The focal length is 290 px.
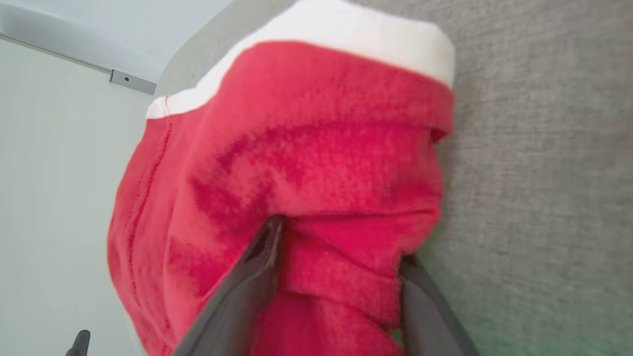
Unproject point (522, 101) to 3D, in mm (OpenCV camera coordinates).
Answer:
(59, -22, 79)

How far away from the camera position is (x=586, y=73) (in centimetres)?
6.9

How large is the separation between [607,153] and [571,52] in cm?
3.0

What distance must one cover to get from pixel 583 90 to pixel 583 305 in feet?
0.177

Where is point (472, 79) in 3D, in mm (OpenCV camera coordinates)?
(51, -32, 91)

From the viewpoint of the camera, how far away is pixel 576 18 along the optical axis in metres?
0.073

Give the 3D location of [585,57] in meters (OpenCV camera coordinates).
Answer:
(0.071, -0.032, 0.070)

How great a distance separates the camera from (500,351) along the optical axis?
7.2 cm

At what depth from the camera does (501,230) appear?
77 millimetres

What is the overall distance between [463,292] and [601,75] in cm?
6.9

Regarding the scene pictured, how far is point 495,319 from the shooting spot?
0.074 m

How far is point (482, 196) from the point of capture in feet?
0.269

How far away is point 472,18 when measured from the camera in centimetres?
9.7

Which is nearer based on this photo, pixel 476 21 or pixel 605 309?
pixel 605 309

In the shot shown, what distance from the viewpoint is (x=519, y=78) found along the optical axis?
81 mm

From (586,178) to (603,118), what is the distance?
1.6 centimetres

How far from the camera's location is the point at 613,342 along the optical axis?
0.185 feet

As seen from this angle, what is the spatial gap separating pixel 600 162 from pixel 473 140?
0.032 meters

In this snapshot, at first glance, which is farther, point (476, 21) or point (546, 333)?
point (476, 21)

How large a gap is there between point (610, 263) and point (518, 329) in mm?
27
